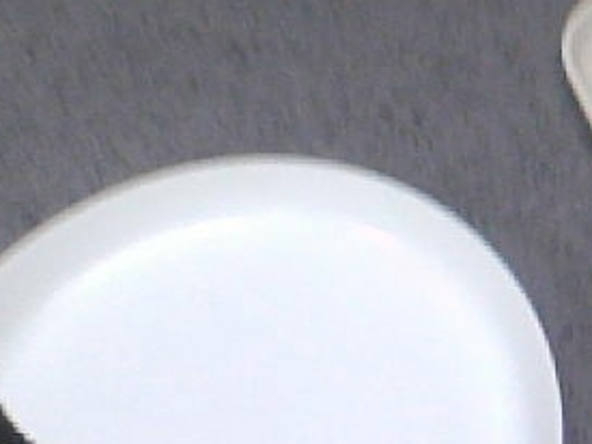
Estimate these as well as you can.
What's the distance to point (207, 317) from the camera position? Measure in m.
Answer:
0.329 metres
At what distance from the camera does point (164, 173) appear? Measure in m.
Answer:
0.370 metres
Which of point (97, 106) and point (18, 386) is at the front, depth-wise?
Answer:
Point (18, 386)
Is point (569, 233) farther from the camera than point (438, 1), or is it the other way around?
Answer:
Point (438, 1)
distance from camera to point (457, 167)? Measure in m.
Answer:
0.343 metres
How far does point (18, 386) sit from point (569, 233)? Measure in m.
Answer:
0.173 metres
